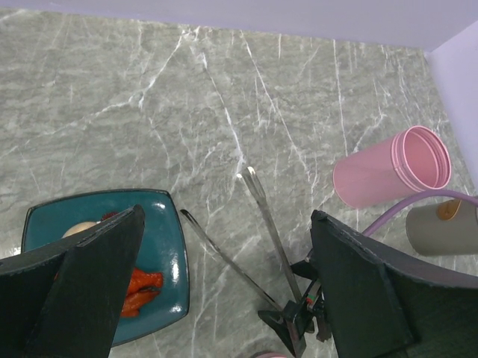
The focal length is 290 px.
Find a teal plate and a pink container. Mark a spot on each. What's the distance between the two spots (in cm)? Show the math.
Teal plate: at (161, 253), depth ≈ 39.1 cm
Pink container: at (396, 162), depth ≈ 43.3 cm
Offset across the image ≈ 36.1 cm
Depth offset = 43.3 − 39.1 = 4.2 cm
Distance = √(offset across the image² + depth offset²) = √(36.1² + 4.2²) = 36.3 cm
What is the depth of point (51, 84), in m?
0.406
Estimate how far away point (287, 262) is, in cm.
47.6
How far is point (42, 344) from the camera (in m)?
0.076
